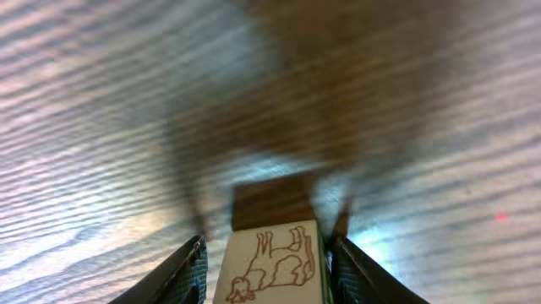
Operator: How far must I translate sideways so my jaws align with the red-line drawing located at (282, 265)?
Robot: right 0.5 cm
